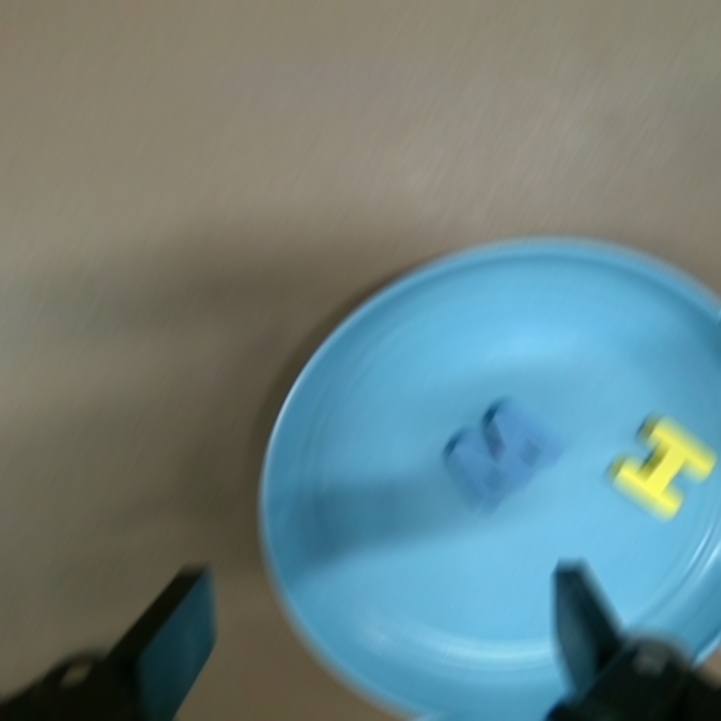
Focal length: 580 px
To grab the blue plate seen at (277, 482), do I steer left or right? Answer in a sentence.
The answer is left.

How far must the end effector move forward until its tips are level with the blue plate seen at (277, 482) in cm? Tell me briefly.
Looks like 4.7 cm.

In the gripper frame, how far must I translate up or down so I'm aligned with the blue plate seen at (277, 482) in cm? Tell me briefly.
Looks like 1.1 cm up.

